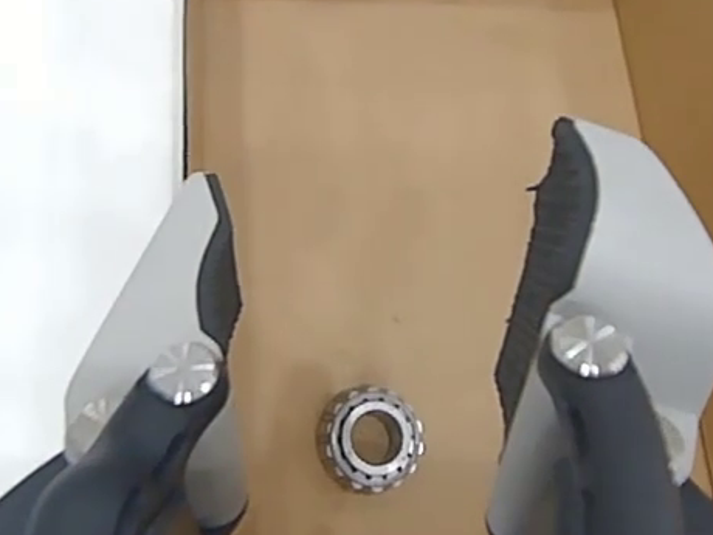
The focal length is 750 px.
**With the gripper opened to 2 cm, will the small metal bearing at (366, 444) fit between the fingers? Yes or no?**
no

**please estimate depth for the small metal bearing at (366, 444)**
Its depth is about 273 mm.

